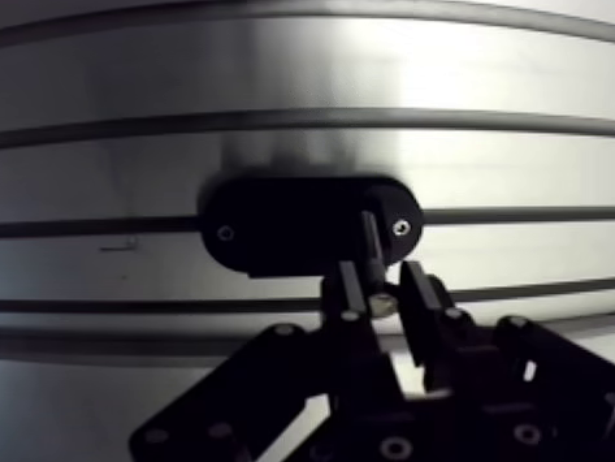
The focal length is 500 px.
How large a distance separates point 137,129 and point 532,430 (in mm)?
200

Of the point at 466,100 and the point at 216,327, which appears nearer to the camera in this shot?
the point at 466,100

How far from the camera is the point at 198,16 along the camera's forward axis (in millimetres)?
195

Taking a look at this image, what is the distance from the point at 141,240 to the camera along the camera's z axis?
23.9cm

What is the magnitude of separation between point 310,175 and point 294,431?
0.546 feet

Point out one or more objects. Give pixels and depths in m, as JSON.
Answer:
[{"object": "thin dark bolt", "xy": [369, 241], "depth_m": 0.190}, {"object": "black oval holder", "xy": [289, 224], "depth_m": 0.224}]

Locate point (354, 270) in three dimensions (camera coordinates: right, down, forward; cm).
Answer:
(1.6, 1.3, 16.9)

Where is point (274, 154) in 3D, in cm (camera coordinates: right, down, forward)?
(-1.5, -3.4, 22.3)

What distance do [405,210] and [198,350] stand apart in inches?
5.42

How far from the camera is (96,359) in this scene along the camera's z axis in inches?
10.41

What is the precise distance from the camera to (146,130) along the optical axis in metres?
0.22

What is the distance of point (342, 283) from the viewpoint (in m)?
0.16

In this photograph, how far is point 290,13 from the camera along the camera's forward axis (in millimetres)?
197

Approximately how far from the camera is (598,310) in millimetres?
284

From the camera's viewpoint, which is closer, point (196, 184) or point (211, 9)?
point (211, 9)

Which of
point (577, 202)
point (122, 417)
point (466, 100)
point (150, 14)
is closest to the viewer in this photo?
point (150, 14)

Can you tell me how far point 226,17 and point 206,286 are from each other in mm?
134

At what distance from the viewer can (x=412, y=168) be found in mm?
230
